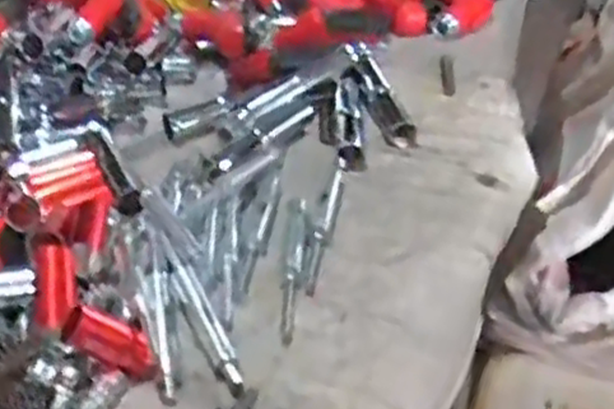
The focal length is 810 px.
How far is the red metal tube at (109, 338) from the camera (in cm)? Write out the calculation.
Edges: (65, 323), (156, 366)
Physical size ≈ 6.8 cm
Apparent size = √((156 − 65)² + (366 − 323)²) = 101 px
Depth = focal length × physical size / apparent size = 810 × 6.8 / 101 = 54.5 cm
